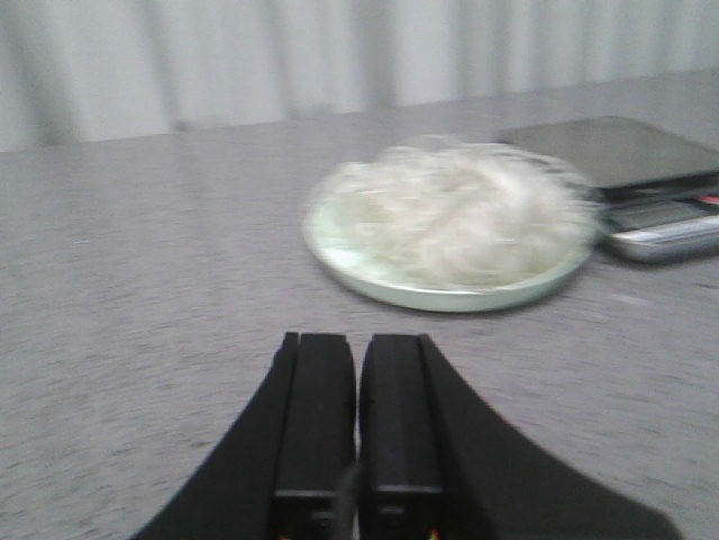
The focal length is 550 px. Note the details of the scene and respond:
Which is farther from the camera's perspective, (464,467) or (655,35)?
(655,35)

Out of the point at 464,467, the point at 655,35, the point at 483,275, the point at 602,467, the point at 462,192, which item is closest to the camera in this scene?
the point at 464,467

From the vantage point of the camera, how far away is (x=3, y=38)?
60.3 centimetres

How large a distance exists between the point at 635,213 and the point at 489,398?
7.49 inches

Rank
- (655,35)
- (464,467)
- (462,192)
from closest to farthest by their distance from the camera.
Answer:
(464,467), (462,192), (655,35)

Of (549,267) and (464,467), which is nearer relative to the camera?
(464,467)

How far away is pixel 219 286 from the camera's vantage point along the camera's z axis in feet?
1.17

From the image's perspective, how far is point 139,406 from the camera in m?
0.26

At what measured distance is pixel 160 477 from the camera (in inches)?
8.91

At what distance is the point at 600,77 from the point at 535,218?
0.60m

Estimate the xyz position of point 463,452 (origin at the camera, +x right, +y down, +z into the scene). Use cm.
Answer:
(1.4, 2.7, 7.3)

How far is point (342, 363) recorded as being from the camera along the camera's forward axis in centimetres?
10.2

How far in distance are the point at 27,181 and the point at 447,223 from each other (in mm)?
451

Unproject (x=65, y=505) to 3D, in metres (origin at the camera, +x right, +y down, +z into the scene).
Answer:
(-0.115, 0.102, 0.217)

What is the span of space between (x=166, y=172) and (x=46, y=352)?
282 millimetres

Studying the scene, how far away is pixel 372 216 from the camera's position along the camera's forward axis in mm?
350

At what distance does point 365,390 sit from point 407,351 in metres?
0.01

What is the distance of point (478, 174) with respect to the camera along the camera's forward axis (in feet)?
1.05

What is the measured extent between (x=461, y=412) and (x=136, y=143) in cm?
64.4

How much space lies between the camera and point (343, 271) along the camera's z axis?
13.04 inches

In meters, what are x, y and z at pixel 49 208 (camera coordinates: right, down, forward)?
(-0.272, -0.032, 0.486)

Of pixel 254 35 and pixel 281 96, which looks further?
pixel 281 96

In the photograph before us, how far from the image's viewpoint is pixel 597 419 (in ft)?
0.80
